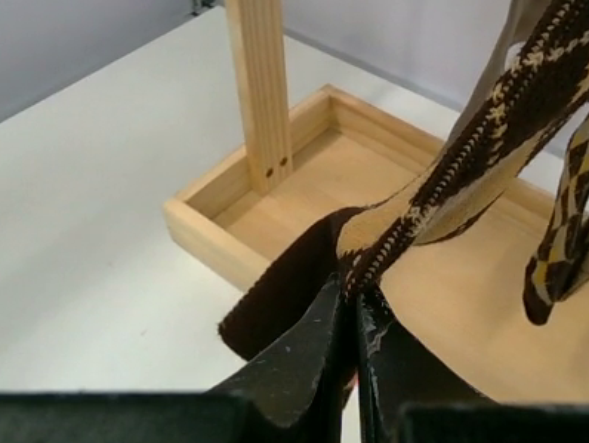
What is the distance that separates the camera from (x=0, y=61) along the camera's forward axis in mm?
756

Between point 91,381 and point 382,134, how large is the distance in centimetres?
36.0

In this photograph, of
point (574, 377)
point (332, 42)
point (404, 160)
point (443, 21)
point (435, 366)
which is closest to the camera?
point (435, 366)

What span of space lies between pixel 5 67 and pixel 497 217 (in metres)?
0.63

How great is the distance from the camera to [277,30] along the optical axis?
48.9 centimetres

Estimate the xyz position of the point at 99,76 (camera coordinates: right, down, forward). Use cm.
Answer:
(-24.6, -18.6, 76.8)

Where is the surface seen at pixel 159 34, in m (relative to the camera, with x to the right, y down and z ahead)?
(-0.201, -0.281, 0.893)

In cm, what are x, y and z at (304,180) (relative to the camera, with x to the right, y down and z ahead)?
(1.1, -4.4, 61.4)

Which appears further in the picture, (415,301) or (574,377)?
(415,301)

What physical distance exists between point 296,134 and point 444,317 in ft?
0.82

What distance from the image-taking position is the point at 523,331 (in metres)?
0.48

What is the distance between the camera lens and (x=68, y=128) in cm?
70.0

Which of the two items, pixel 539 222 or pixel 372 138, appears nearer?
pixel 539 222

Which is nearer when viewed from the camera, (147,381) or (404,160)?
(147,381)

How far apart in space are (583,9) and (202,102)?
2.163ft

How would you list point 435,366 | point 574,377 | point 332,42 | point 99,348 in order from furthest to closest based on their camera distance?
1. point 332,42
2. point 99,348
3. point 574,377
4. point 435,366

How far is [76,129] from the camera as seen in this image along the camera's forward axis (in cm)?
69.8

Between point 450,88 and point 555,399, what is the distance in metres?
0.41

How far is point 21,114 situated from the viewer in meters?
0.72

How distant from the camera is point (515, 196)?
535mm

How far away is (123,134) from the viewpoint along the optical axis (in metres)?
0.69

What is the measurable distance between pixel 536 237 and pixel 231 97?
1.307 ft

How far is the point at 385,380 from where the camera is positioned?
8.4 centimetres
